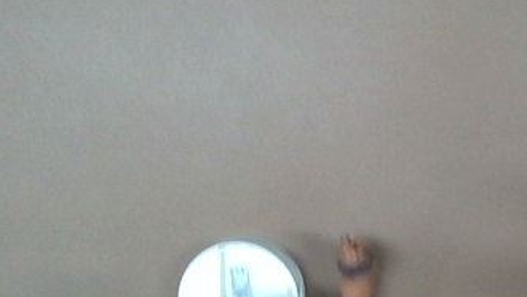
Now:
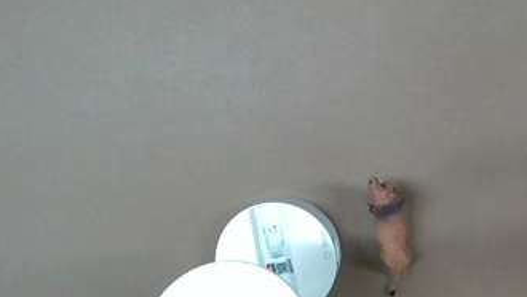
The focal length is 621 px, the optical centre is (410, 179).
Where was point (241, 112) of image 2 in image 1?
[226, 149]
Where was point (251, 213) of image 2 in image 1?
[221, 251]
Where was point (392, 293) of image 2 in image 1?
out of view
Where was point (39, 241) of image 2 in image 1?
[4, 248]
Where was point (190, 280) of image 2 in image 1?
out of view
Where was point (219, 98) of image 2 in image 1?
[206, 132]
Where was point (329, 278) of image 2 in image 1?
out of view
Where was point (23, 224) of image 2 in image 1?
out of view
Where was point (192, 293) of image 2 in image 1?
out of view
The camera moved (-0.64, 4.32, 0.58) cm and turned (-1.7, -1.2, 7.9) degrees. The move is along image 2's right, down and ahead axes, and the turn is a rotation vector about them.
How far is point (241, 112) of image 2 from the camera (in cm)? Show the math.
Match in image 1: (226, 149)
Lens distortion: small
Without the rotation = (226, 149) rotated by (1.7, 1.2, -7.9) degrees = (236, 155)
Shift in y = 155 - 112 = 43 px
Pixels from centre = 155 - 179 = -24 px
Depth = (focal length * move down - pixels from centre * move ahead) / shift = (621 * 4.32 - (-24) * 0.58) / 43 = (2682.72 - (-13.92)) / 43 = 2696.64 / 43 = 62.7 cm
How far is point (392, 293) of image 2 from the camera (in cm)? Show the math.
Match in image 1: out of view, so can't triangulate
Depth by eye ~ 63.7 cm
